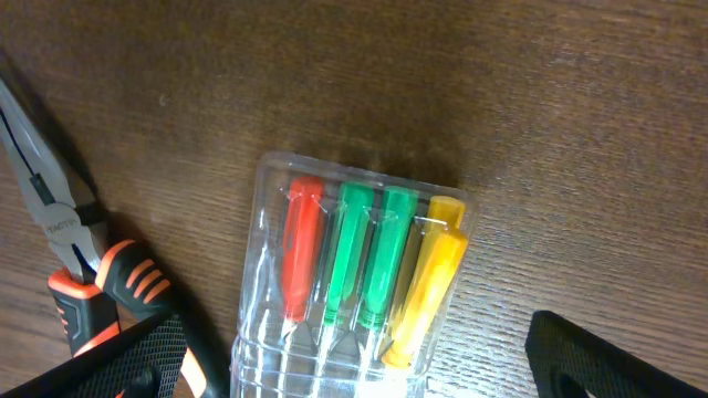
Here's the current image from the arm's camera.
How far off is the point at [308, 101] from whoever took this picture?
13.0 centimetres
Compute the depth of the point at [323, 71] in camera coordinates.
12.8 centimetres
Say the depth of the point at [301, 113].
13.1 centimetres
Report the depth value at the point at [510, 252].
13.6 centimetres
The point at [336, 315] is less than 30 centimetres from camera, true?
yes
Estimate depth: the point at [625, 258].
13.3 centimetres
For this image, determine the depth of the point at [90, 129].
13.9 centimetres
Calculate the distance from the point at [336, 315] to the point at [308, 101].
7.9 centimetres
